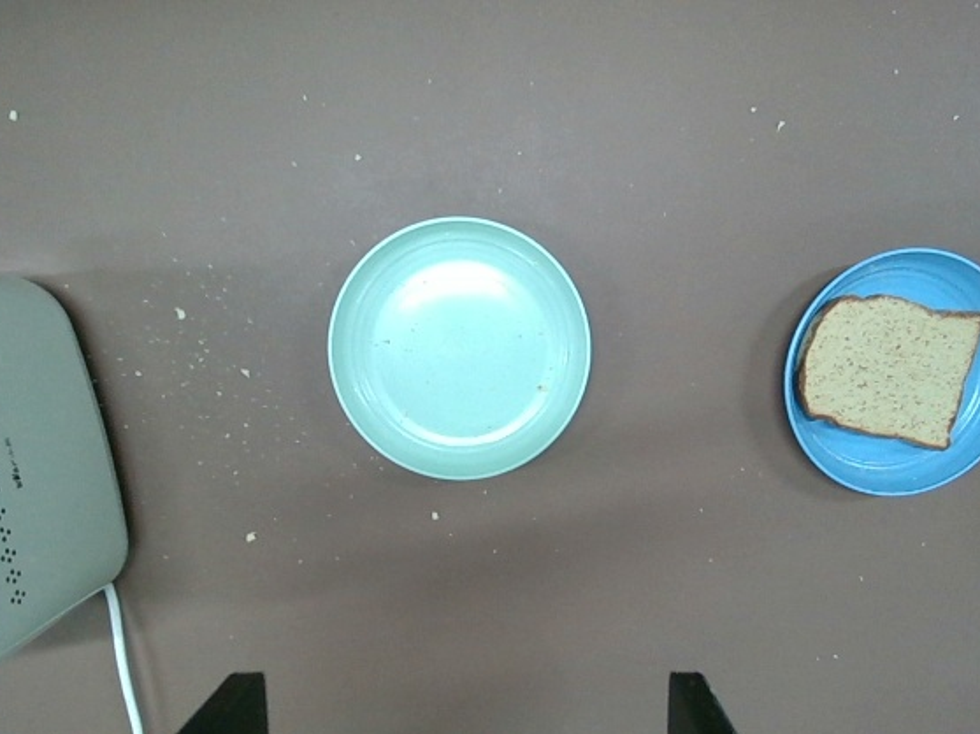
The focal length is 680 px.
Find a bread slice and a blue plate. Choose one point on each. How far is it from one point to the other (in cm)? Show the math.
Bread slice: pixel (884, 367), depth ≈ 53.6 cm
Blue plate: pixel (938, 280), depth ≈ 54.5 cm
Difference across the image ≈ 8.7 cm
Depth difference = 54.5 - 53.6 = 0.9 cm
Distance = sqrt(difference across the image^2 + depth difference^2) = sqrt(8.7^2 + 0.9^2) = 8.7 cm
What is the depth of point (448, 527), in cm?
56.1
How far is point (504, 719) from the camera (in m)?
0.593
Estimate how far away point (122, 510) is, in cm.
52.8
